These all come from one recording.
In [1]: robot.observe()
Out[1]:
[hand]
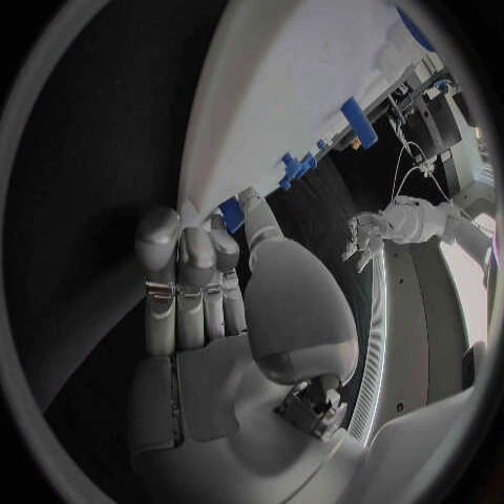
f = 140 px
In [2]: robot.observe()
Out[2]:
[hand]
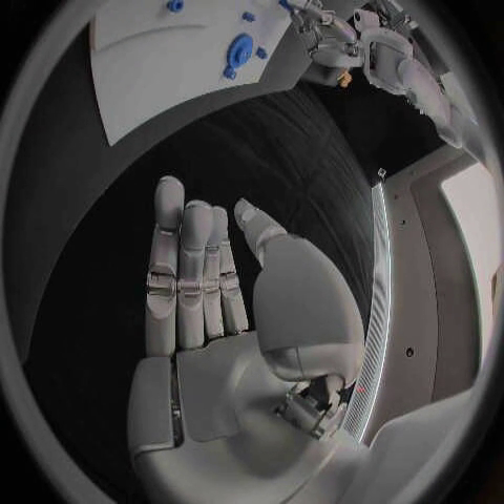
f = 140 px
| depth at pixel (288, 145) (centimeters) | 103.4 |
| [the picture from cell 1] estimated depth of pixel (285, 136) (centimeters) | 6.9 |
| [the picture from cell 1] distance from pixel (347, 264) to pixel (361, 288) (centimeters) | 41.4 |
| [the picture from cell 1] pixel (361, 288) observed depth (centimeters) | 145.5 |
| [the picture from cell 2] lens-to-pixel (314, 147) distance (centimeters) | 122.8 |
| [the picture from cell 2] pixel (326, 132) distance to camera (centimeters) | 148.4 |
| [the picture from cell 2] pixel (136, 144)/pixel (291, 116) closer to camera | pixel (136, 144) |
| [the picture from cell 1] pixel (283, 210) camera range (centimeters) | 106.5 |
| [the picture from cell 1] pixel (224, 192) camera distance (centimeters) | 7.8 |
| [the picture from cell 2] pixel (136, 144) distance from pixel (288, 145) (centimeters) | 116.4 |
